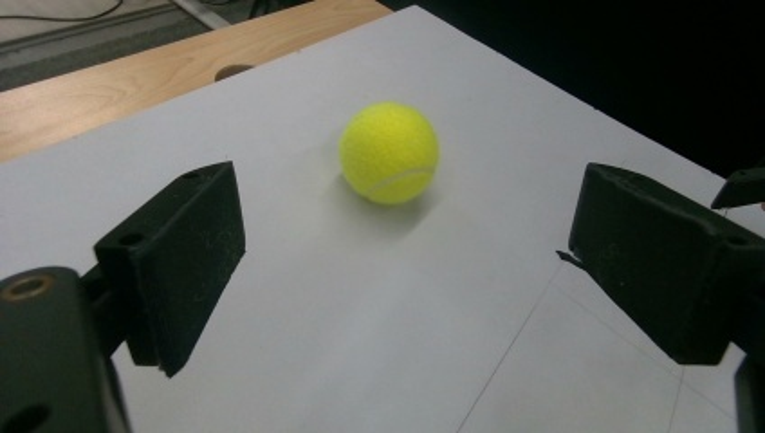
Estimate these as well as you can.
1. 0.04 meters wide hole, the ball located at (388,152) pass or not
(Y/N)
N
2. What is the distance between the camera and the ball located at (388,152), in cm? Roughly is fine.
23 centimeters
